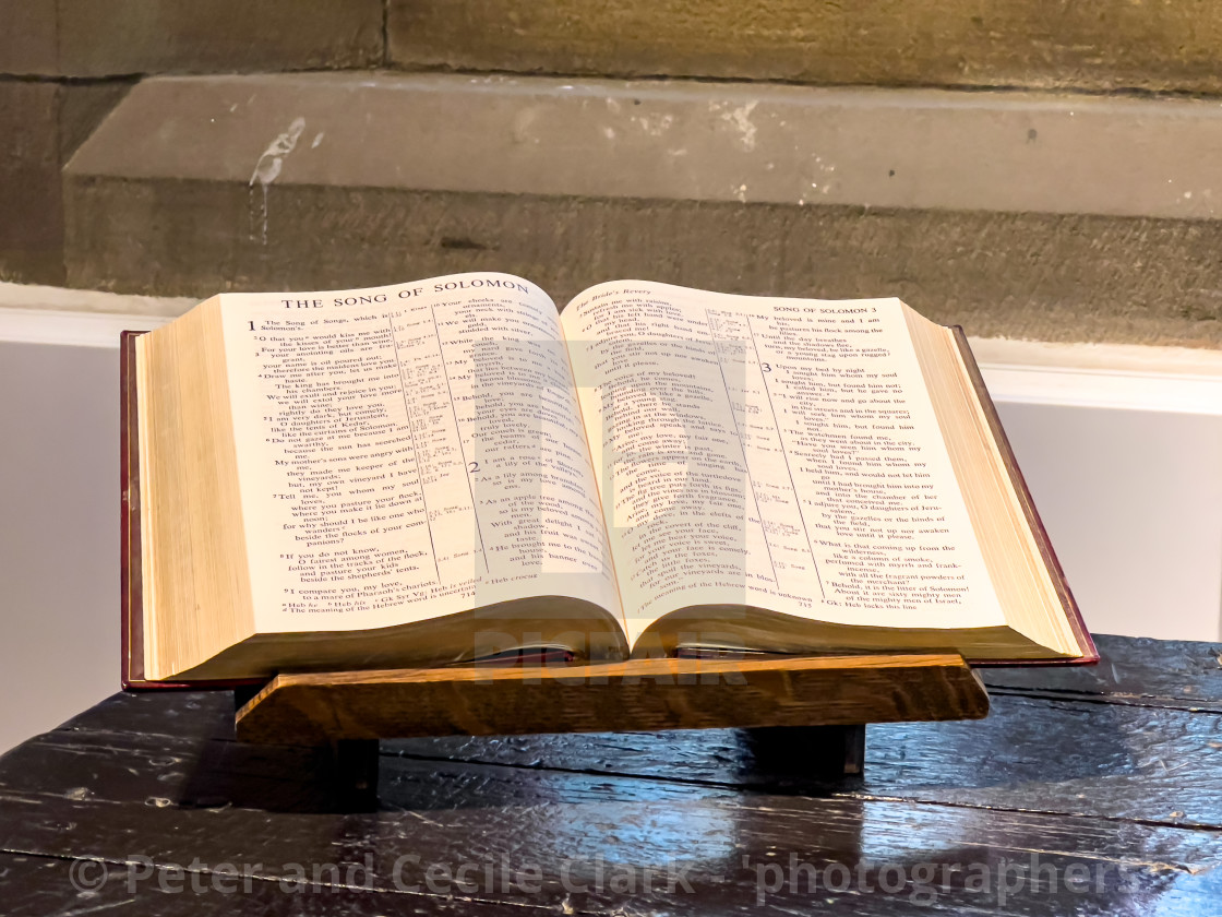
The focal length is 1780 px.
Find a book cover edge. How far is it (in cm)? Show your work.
Location: (1029, 513)
Edge pixels: (958, 325), (1078, 663)
Span in pixels = sqrt((1078 - 958)^2 + (663 - 325)^2) = 359 px
True span: about 18.1 cm
Depth = focal length * true span / span in pixels = 1780 * 18.1 / 359 = 89.7 cm
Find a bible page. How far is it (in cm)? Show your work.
Location: (770, 461)
Edge pixels: (561, 318), (1001, 611)
Span in pixels = sqrt((1001 - 561)^2 + (611 - 318)^2) = 529 px
True span: about 26.3 cm
Depth = focal length * true span / span in pixels = 1780 * 26.3 / 529 = 88.5 cm
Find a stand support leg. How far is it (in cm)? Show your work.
Location: (807, 750)
Edge pixels: (746, 747), (864, 752)
Span in pixels = sqrt((864 - 746)^2 + (752 - 747)^2) = 118 px
True span: about 5.9 cm
Depth = focal length * true span / span in pixels = 1780 * 5.9 / 118 = 89.0 cm
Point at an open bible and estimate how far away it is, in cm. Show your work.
Location: (576, 486)
Edge pixels: (135, 464), (1023, 492)
Span in pixels = sqrt((1023 - 135)^2 + (492 - 464)^2) = 888 px
True span: about 42.9 cm
Depth = focal length * true span / span in pixels = 1780 * 42.9 / 888 = 86.0 cm
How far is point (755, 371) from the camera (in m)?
0.93
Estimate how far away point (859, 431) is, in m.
0.90
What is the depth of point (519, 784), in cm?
87.1
